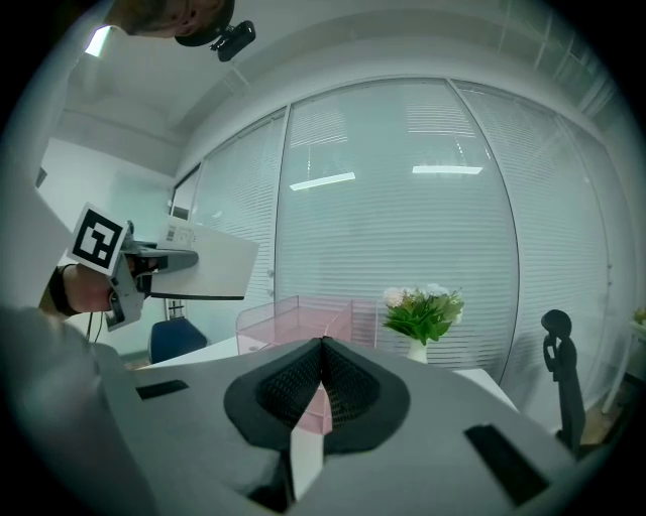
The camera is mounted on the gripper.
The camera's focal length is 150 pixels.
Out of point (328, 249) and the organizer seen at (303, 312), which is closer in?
Weighing point (328, 249) against the organizer seen at (303, 312) for camera distance, the nearer is the organizer seen at (303, 312).

